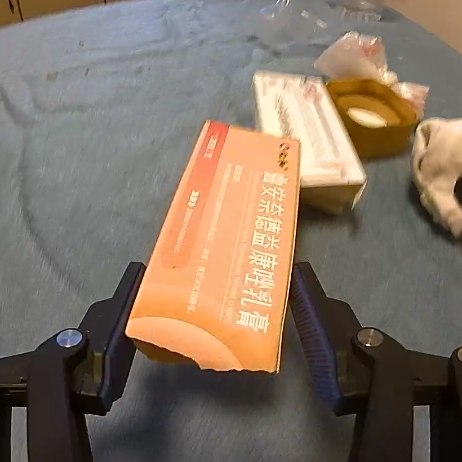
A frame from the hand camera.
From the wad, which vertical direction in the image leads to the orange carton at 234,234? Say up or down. down
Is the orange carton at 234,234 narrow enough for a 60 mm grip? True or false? True.
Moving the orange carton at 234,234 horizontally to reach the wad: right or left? right
